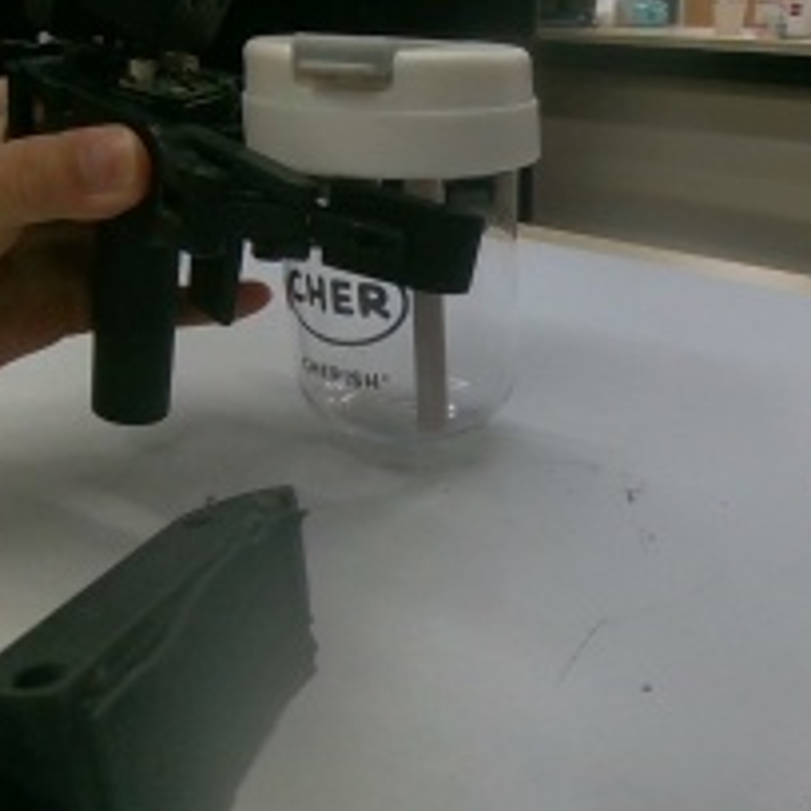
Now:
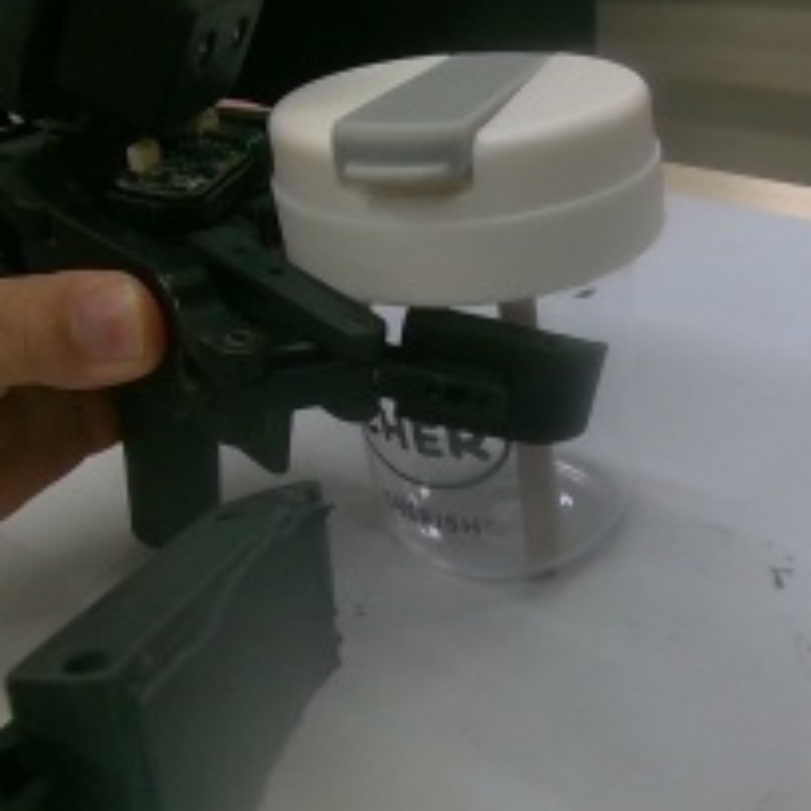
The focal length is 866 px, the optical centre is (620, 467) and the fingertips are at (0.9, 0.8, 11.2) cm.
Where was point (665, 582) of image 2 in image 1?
[540, 499]
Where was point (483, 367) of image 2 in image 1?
[390, 222]
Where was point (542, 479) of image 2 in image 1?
[435, 347]
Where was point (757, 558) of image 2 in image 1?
[615, 481]
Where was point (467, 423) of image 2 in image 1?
[374, 265]
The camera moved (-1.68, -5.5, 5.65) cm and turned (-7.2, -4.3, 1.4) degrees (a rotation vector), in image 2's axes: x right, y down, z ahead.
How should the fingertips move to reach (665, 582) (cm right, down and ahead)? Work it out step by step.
Same point in image 1: (540, 499)
Lens distortion: small
Without the rotation = (540, 499) rotated by (7.2, 4.3, -1.4) degrees = (605, 391)
Disparity in y = 391 - 582 = -191 px
Pixels from centre = 391 - 467 = -76 px
Depth = (focal length * move down - pixels from centre * move ahead) / disparity = (866 * (-5.5) - (-76) * 5.65) / (-191) = (-4763 - (-429.4)) / (-191) = -4333.6 / (-191) = 22.7 cm
Right of the camera = (x - centre x) * depth / focal length = (665 - 620) * 22.7 / 866 = 1.2 cm
Down from the camera = (y - centre y) * depth / focal length = (582 - 467) * 22.7 / 866 = 3.0 cm
From the fingertips = (right, down, depth) - fingertips = (1.2, 3.0, 22.7) - (0.9, 0.8, 11.2) = (0.3, 2.2, 11.5) cm
Would closing now pinch that exact spot? no
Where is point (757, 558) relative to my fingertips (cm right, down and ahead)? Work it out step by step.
Same point in image 1: (615, 481)
Lens distortion: small
Without the rotation = (615, 481) rotated by (7.2, 4.3, -1.4) degrees = (679, 371)
Disparity in y = 371 - 558 = -187 px
Pixels from centre = 371 - 467 = -96 px
Depth = (focal length * move down - pixels from centre * move ahead) / disparity = (866 * (-5.5) - (-96) * 5.65) / (-187) = (-4763 - (-542.4)) / (-187) = -4220.6 / (-187) = 22.6 cm
Right of the camera = (x - centre x) * depth / focal length = (757 - 620) * 22.6 / 866 = 3.6 cm
Down from the camera = (y - centre y) * depth / focal length = (558 - 467) * 22.6 / 866 = 2.4 cm
From the fingertips = (right, down, depth) - fingertips = (3.6, 2.4, 22.6) - (0.9, 0.8, 11.2) = (2.7, 1.6, 11.4) cm
Would closing now pinch that exact spot? no
